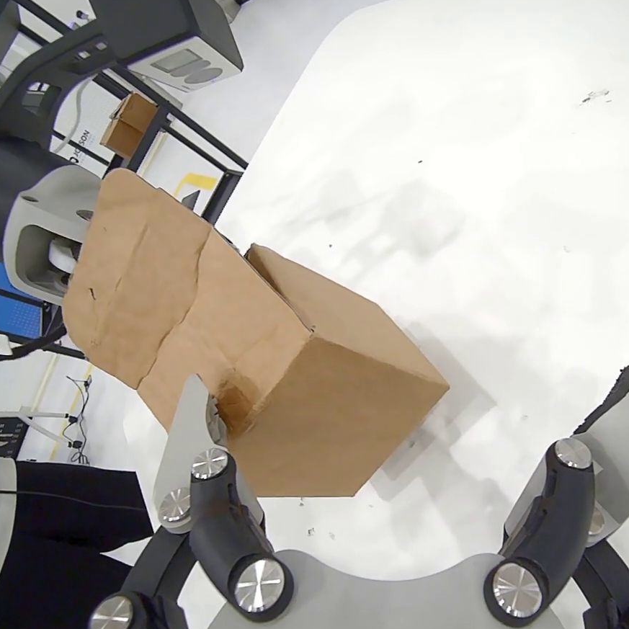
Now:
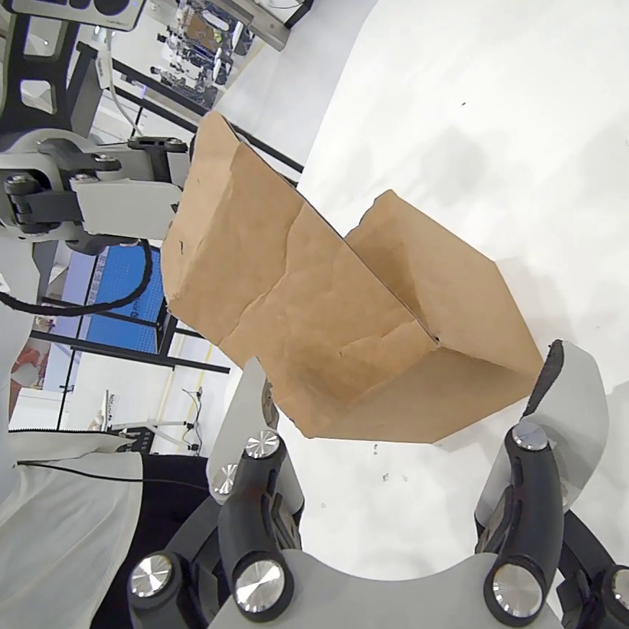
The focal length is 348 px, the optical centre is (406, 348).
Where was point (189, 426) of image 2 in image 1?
[71, 419]
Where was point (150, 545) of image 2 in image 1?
[24, 568]
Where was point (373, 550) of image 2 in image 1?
hidden
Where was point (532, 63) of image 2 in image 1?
[492, 140]
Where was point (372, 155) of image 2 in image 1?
[324, 182]
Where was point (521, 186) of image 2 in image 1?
[470, 260]
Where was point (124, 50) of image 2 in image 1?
out of view
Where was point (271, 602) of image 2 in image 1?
on the gripper
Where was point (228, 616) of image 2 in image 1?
on the gripper
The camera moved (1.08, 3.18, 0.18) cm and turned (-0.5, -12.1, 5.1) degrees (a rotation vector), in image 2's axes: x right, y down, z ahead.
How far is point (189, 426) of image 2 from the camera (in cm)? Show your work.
Match in image 1: (71, 419)
Lens distortion: too large to triangulate
Estimated depth ≈ 208.3 cm
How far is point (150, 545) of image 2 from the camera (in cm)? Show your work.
Match in image 1: (24, 568)
Lens distortion: too large to triangulate
Estimated depth ≈ 57.7 cm
